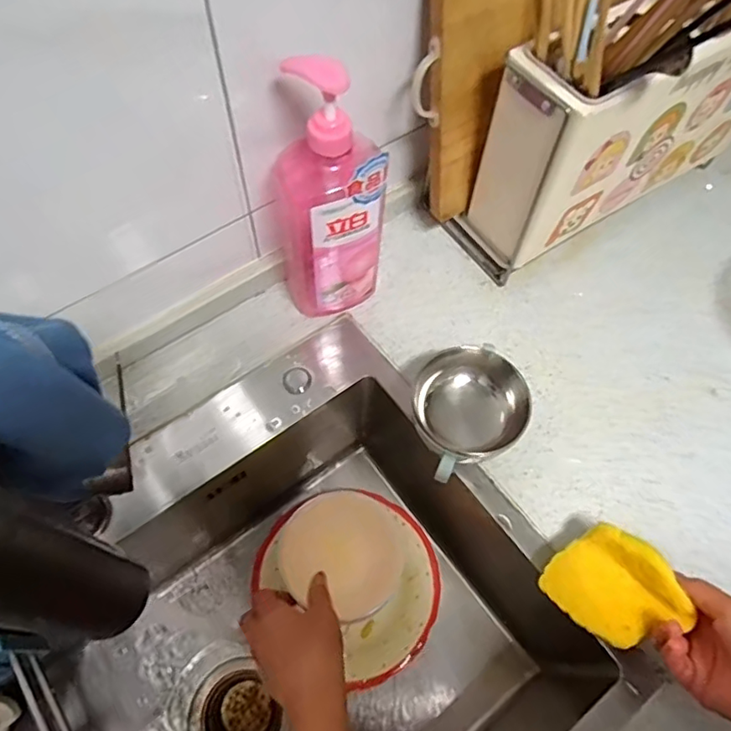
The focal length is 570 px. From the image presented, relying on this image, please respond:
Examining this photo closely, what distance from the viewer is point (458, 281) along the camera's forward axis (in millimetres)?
656

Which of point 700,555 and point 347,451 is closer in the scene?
point 700,555

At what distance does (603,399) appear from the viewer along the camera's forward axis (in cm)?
59.0

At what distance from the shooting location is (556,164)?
1.635 feet

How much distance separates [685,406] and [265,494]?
0.505 m

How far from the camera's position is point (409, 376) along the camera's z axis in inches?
23.43

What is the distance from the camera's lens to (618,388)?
0.598 meters

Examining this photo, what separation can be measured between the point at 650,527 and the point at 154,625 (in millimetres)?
538

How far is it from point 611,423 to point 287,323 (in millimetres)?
357

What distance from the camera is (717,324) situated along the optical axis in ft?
2.119

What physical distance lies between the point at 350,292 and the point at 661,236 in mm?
402

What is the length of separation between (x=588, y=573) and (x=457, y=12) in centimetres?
48.1

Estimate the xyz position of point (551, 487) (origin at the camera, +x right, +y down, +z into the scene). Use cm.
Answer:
(17.8, 11.7, 54.4)

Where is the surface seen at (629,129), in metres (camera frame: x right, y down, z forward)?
(0.240, -0.214, 0.513)

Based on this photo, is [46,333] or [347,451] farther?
[347,451]

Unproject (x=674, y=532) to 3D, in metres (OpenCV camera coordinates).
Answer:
(0.286, 0.155, 0.524)

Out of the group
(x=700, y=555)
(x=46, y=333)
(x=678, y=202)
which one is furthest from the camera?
(x=678, y=202)

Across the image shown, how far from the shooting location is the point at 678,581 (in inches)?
17.28

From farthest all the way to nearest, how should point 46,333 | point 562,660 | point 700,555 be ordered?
point 562,660, point 700,555, point 46,333

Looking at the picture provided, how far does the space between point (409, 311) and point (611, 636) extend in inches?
14.31

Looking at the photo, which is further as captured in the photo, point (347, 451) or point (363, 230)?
point (347, 451)

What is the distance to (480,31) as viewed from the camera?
0.503m

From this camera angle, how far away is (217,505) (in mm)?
722
